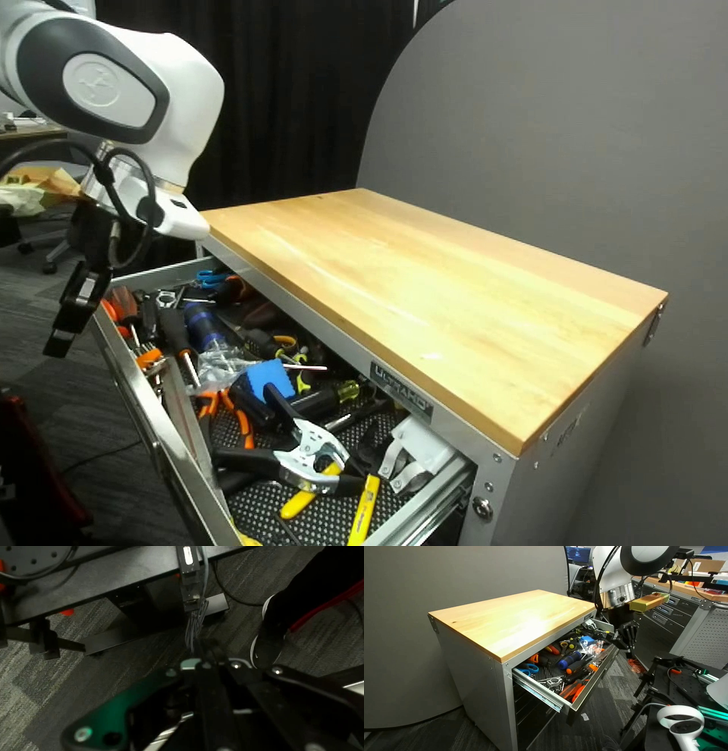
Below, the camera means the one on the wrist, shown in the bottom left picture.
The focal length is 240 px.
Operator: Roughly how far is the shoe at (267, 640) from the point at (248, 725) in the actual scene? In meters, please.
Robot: roughly 0.975m
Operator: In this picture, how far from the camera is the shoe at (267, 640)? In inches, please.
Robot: roughly 39.1in
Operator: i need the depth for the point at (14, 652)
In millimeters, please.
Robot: roughly 1045mm
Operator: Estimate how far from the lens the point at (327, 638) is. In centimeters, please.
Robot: roughly 102.6cm
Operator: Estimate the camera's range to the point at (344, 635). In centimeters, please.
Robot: roughly 102.3cm
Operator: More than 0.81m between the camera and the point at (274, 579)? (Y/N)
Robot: Y
